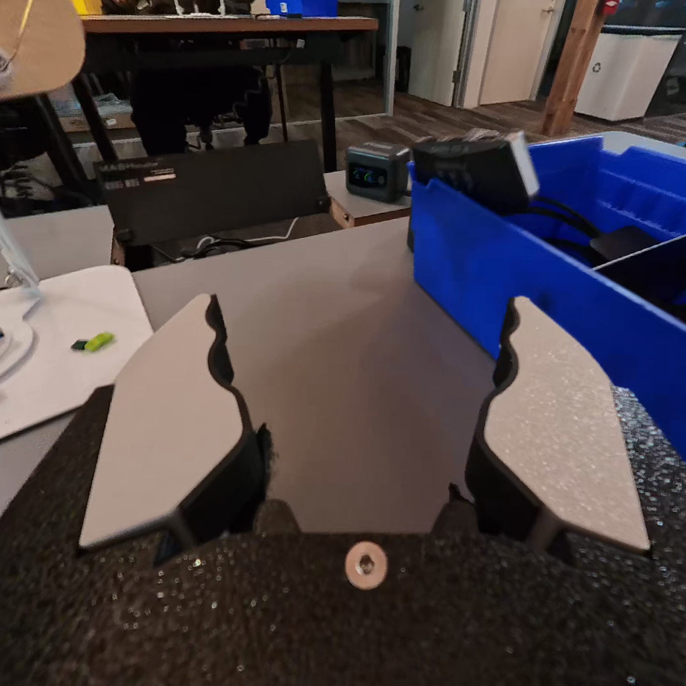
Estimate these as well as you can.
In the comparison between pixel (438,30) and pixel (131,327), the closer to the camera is pixel (131,327).
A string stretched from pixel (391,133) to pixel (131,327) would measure 3.64 meters.
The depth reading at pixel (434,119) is 3.59 meters.
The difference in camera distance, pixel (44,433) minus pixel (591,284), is 0.07 meters.
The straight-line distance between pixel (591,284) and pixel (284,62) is 1.63 meters.
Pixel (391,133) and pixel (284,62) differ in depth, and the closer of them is pixel (284,62).
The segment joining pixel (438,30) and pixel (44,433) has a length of 5.26 meters.
